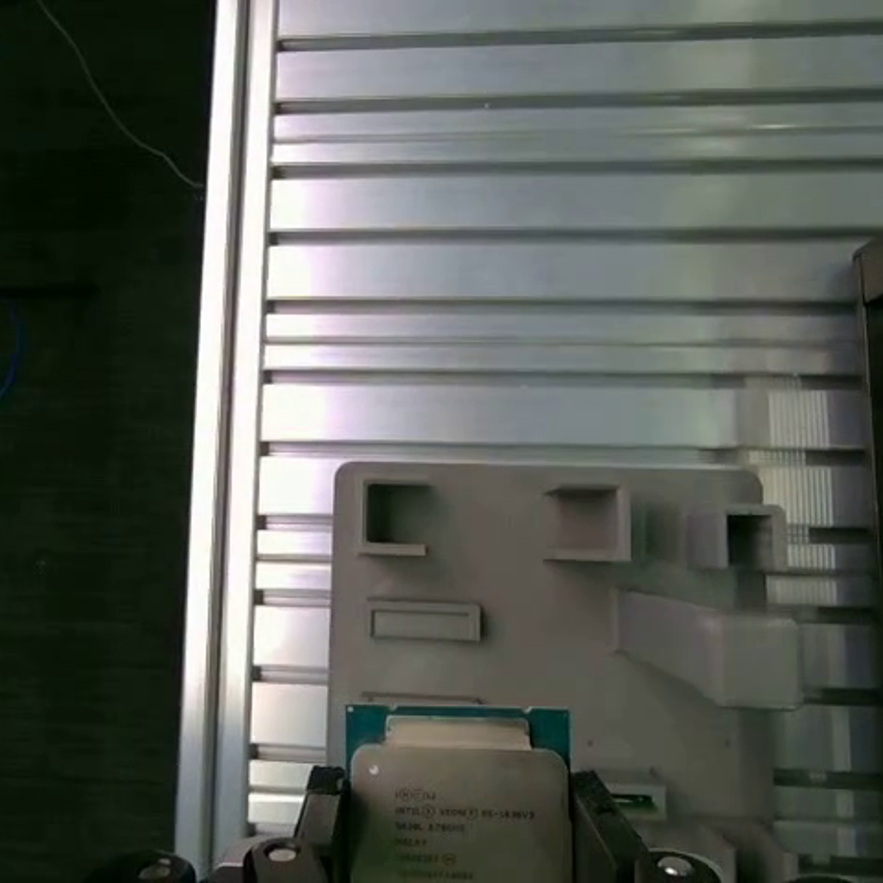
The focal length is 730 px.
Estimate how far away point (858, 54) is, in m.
0.388
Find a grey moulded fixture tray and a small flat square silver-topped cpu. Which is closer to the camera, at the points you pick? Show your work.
Grey moulded fixture tray: at (541, 607), depth ~ 37.6 cm
Small flat square silver-topped cpu: at (460, 806), depth ~ 15.6 cm
Comparison: 15.6 < 37.6
Answer: small flat square silver-topped cpu
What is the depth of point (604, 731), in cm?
37.2
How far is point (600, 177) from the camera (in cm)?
39.3
